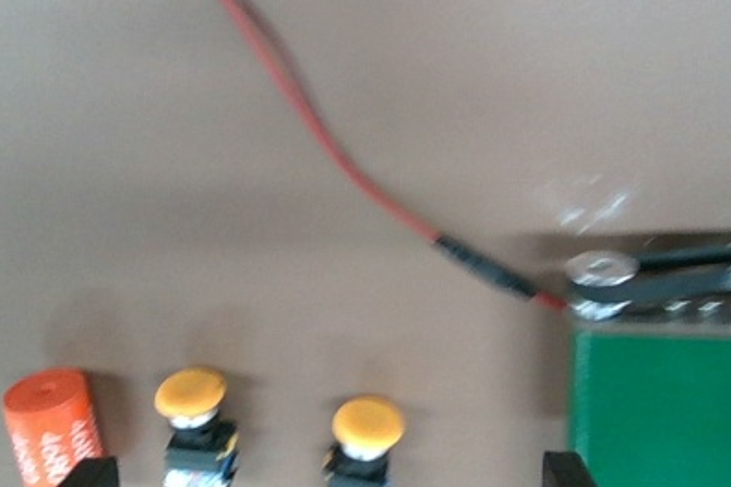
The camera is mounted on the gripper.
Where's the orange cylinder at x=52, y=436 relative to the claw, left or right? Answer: Left for the orange cylinder at x=52, y=436.
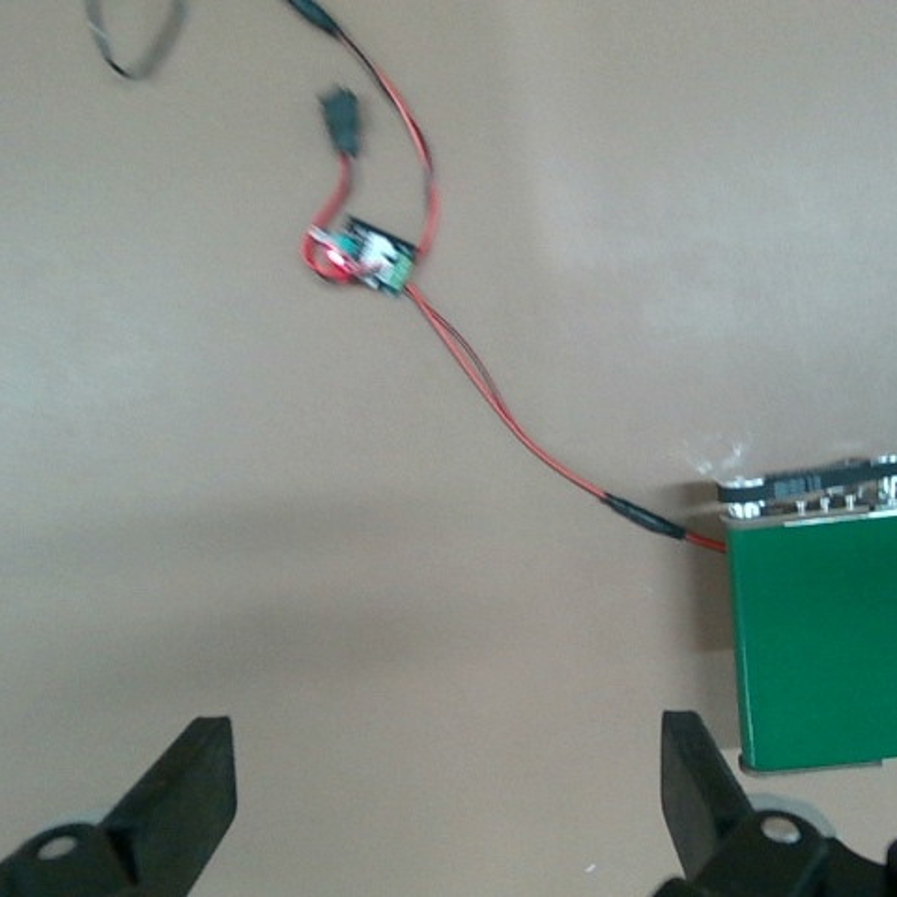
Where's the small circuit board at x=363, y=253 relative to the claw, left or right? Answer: Left for the small circuit board at x=363, y=253.
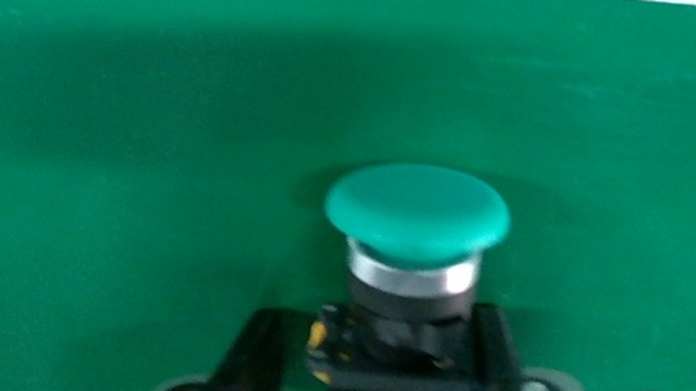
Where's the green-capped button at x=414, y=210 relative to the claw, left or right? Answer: Right for the green-capped button at x=414, y=210.
